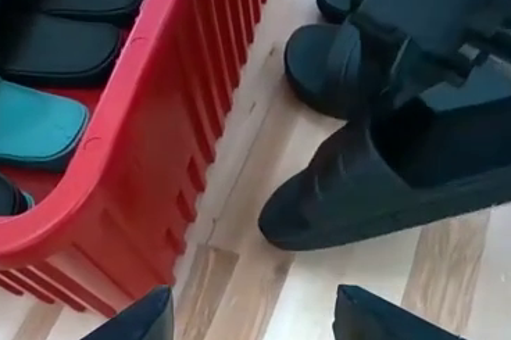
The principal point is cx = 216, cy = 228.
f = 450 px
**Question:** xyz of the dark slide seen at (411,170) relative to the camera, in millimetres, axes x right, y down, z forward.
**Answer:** (117, -34, 267)

